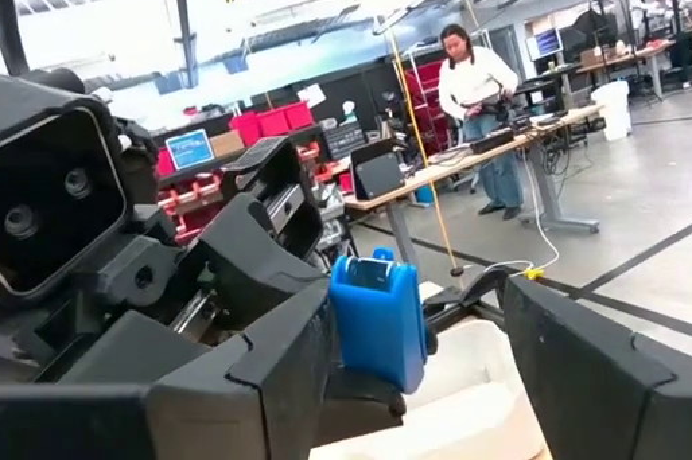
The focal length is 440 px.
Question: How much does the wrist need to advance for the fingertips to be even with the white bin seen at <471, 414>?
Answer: Approx. 11.0 in

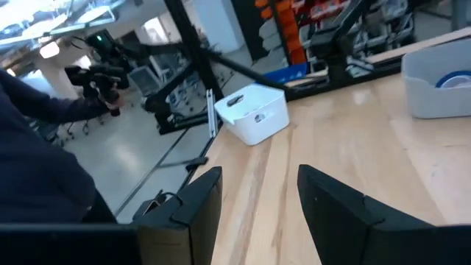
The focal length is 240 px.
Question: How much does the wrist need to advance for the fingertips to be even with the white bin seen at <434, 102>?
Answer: Approx. 11.1 in

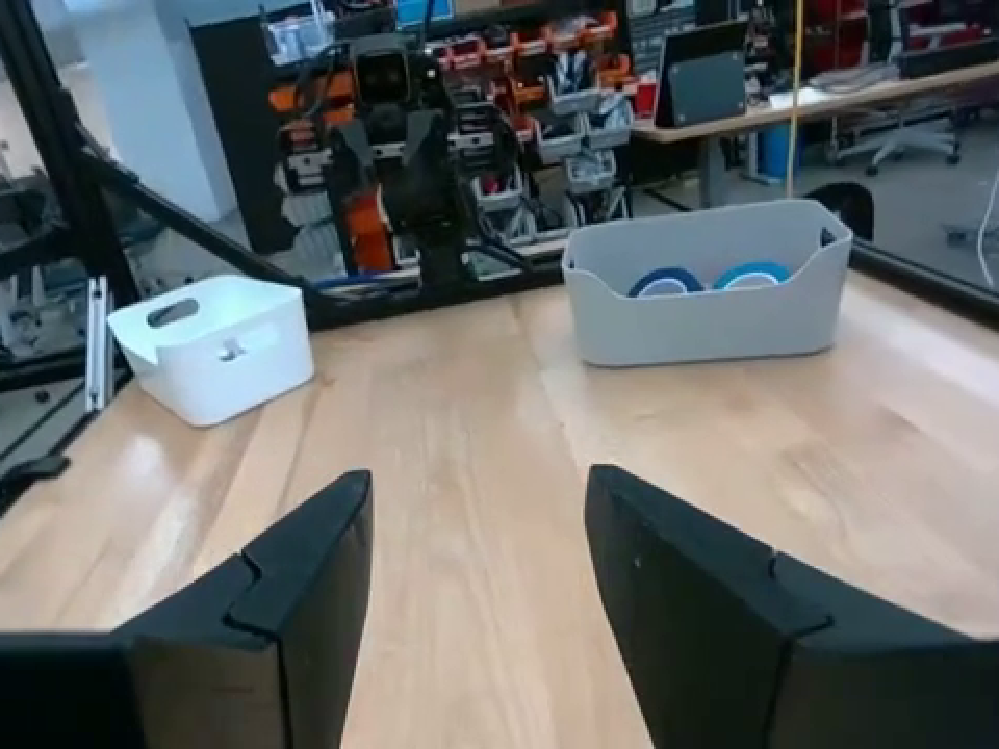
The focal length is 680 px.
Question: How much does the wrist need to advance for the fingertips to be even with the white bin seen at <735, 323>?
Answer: Approx. 14.2 in

